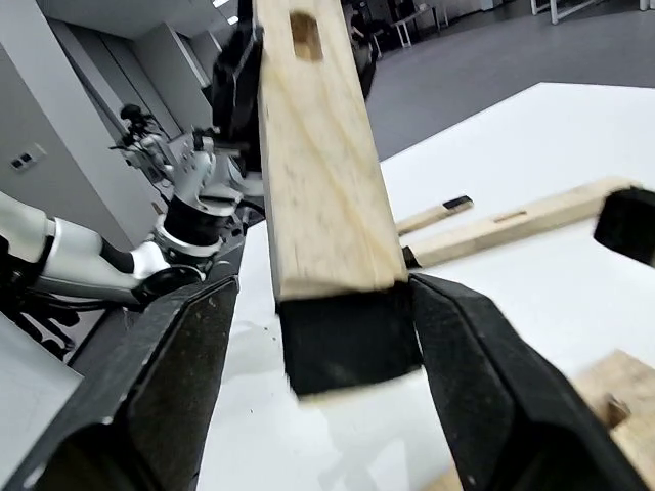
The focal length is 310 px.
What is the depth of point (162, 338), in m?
0.062
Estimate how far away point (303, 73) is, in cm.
13.0
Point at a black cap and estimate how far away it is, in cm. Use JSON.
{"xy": [347, 338], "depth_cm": 9.7}
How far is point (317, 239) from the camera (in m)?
0.103
